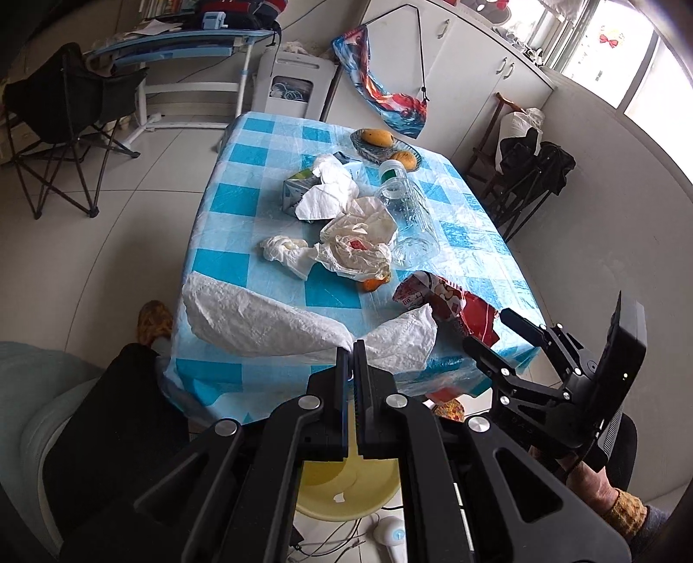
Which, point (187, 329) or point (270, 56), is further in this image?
point (270, 56)

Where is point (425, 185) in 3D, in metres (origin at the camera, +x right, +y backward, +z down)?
(0.151, -0.465, -0.181)

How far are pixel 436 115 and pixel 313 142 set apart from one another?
114.8cm

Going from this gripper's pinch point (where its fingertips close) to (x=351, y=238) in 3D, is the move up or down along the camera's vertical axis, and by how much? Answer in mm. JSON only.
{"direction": "up", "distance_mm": 78}

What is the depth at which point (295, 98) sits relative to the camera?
1.072 metres

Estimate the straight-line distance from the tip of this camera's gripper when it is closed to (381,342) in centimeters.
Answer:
2.2

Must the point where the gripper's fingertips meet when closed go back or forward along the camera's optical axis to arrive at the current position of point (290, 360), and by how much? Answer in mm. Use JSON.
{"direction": "forward", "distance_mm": 76}

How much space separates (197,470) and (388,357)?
0.108 m

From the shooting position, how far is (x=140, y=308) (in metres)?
0.566

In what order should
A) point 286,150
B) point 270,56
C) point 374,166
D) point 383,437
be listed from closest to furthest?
1. point 383,437
2. point 286,150
3. point 374,166
4. point 270,56

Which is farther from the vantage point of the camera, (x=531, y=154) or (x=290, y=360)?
(x=531, y=154)

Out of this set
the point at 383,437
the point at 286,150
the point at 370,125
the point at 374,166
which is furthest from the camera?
the point at 370,125

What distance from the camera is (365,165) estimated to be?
1.437 ft

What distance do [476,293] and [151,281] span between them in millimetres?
786

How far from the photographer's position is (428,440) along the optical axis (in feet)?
0.188

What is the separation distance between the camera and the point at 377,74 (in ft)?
3.218

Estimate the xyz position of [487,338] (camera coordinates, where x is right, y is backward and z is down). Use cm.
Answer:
(14.3, -23.5, 5.6)

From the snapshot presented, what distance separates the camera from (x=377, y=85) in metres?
1.006

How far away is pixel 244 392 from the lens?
208 millimetres

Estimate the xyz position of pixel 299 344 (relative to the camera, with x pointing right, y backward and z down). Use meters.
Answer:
(-0.022, -0.126, 0.031)

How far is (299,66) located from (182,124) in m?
0.709

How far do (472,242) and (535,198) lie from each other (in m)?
1.025

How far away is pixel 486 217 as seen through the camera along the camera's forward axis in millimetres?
473

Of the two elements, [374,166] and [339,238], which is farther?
[374,166]

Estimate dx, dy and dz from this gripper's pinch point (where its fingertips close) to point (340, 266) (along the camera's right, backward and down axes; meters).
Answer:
(-0.004, -0.111, -0.048)

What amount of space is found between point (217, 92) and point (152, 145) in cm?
47.6

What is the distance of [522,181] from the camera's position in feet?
3.282
